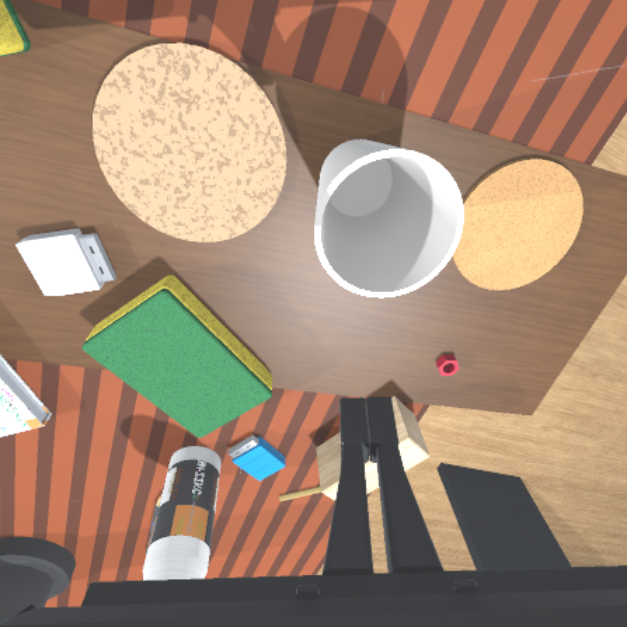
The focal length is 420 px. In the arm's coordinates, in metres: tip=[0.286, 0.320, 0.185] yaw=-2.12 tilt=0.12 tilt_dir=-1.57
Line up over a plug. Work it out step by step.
Plug: pixel (66, 261)
Going straight down, the gripper lands at: (321, 234)
Offset right in the picture ≈ -0.157 m
Offset up in the picture ≈ -0.004 m
Picture right, in the arm's axes = (cos(yaw), sin(yaw)) = (cos(-2.12), sin(-2.12)) = (-0.522, -0.853)
Picture up, in the arm's axes = (-sin(yaw), cos(yaw)) = (0.853, -0.522)
Move = offset right × picture right + offset up × picture up = -0.157 × (-0.522, -0.853) + (-0.004) × (0.853, -0.522) = (0.079, 0.136) m
Target = tip + move = (0.286, 0.320) + (0.079, 0.136) = (0.365, 0.456) m
Length of the move = √(0.079² + 0.136²) = 0.157 m
Already lined up (within 0.02 m)? 0.157 ≥ 0.02, so no
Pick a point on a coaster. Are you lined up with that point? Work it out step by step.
Coaster: pixel (190, 142)
Going straight down, the gripper lands at: (321, 234)
Offset right in the picture ≈ -0.072 m
Offset up in the picture ≈ 0.059 m
Picture right, in the arm's axes = (cos(yaw), sin(yaw)) = (cos(-2.12), sin(-2.12)) = (-0.522, -0.853)
Picture up, in the arm's axes = (-sin(yaw), cos(yaw)) = (0.853, -0.522)
Move = offset right × picture right + offset up × picture up = -0.072 × (-0.522, -0.853) + 0.059 × (0.853, -0.522) = (0.088, 0.031) m
Target = tip + move = (0.286, 0.320) + (0.088, 0.031) = (0.374, 0.351) m
Length of the move = √(0.088² + 0.031²) = 0.093 m
Lined up (within 0.02 m)? 0.093 ≥ 0.02, so no
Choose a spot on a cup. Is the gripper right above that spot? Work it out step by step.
Cup: pixel (385, 218)
Going straight down, the gripper lands at: (321, 234)
Offset right in the picture ≈ 0.039 m
Offset up in the picture ≈ 0.015 m
Picture right, in the arm's axes = (cos(yaw), sin(yaw)) = (cos(-2.12), sin(-2.12)) = (-0.522, -0.853)
Picture up, in the arm's axes = (-sin(yaw), cos(yaw)) = (0.853, -0.522)
Move = offset right × picture right + offset up × picture up = 0.039 × (-0.522, -0.853) + 0.015 × (0.853, -0.522) = (-0.008, -0.041) m
Target = tip + move = (0.286, 0.320) + (-0.008, -0.041) = (0.278, 0.279) m
Length of the move = √((-0.008)² + (-0.041)²) = 0.042 m
Lined up (within 0.02 m)? 0.042 ≥ 0.02, so no
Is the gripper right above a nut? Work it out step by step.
Nut: pixel (449, 368)
Going straight down, the gripper lands at: (321, 234)
Offset right in the picture ≈ 0.105 m
Offset up in the picture ≈ -0.123 m
Picture right, in the arm's axes = (cos(yaw), sin(yaw)) = (cos(-2.12), sin(-2.12)) = (-0.522, -0.853)
Picture up, in the arm's axes = (-sin(yaw), cos(yaw)) = (0.853, -0.522)
Move = offset right × picture right + offset up × picture up = 0.105 × (-0.522, -0.853) + (-0.123) × (0.853, -0.522) = (-0.160, -0.025) m
Target = tip + move = (0.286, 0.320) + (-0.160, -0.025) = (0.126, 0.295) m
Length of the move = √((-0.160)² + (-0.025)²) = 0.162 m
Lined up (within 0.02 m)? 0.162 ≥ 0.02, so no
